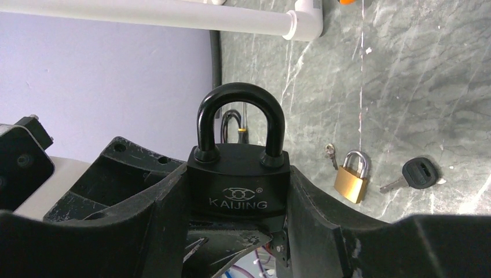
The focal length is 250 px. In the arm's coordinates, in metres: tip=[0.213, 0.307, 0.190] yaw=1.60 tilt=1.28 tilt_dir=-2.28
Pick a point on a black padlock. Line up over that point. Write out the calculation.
Black padlock: pixel (237, 172)
Going straight down, the gripper lands at: (433, 146)
Offset right in the picture ≈ 0.025 m, ignoring height (the point only appears left of the landing spot because of the viewpoint)
Offset up in the picture ≈ 0.007 m, ignoring height (the point only appears below the landing spot because of the viewpoint)
Picture right, in the arm's axes = (cos(yaw), sin(yaw)) = (cos(1.60), sin(1.60)) = (-0.029, 1.000)
Picture up, in the arm's axes = (-sin(yaw), cos(yaw)) = (-1.000, -0.029)
Move = offset right × picture right + offset up × picture up = 0.025 × (-0.029, 1.000) + 0.007 × (-1.000, -0.029) = (-0.008, 0.025) m
New position = tip + move = (0.213, 0.307) + (-0.008, 0.025) = (0.205, 0.332) m
Length of the move = √((-0.008)² + 0.025²) = 0.026 m
Lined up before moving (within 0.02 m)? 0.026 ≥ 0.02, so no
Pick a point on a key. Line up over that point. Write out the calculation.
Key: pixel (420, 173)
Going straight down, the gripper lands at: (433, 146)
Offset right in the picture ≈ -0.005 m
Offset up in the picture ≈ -0.024 m
Picture right, in the arm's axes = (cos(yaw), sin(yaw)) = (cos(1.60), sin(1.60)) = (-0.029, 1.000)
Picture up, in the arm's axes = (-sin(yaw), cos(yaw)) = (-1.000, -0.029)
Move = offset right × picture right + offset up × picture up = -0.005 × (-0.029, 1.000) + (-0.024) × (-1.000, -0.029) = (0.024, -0.004) m
New position = tip + move = (0.213, 0.307) + (0.024, -0.004) = (0.237, 0.303) m
Length of the move = √(0.024² + (-0.004)²) = 0.024 m
Lined up before moving (within 0.02 m)? 0.024 ≥ 0.02, so no
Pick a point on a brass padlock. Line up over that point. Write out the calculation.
Brass padlock: pixel (350, 183)
Going straight down, the gripper lands at: (433, 146)
Offset right in the picture ≈ -0.077 m
Offset up in the picture ≈ -0.057 m
Picture right, in the arm's axes = (cos(yaw), sin(yaw)) = (cos(1.60), sin(1.60)) = (-0.029, 1.000)
Picture up, in the arm's axes = (-sin(yaw), cos(yaw)) = (-1.000, -0.029)
Move = offset right × picture right + offset up × picture up = -0.077 × (-0.029, 1.000) + (-0.057) × (-1.000, -0.029) = (0.059, -0.075) m
New position = tip + move = (0.213, 0.307) + (0.059, -0.075) = (0.272, 0.232) m
Length of the move = √(0.059² + (-0.075)²) = 0.095 m
Lined up before moving (within 0.02 m)? 0.095 ≥ 0.02, so no
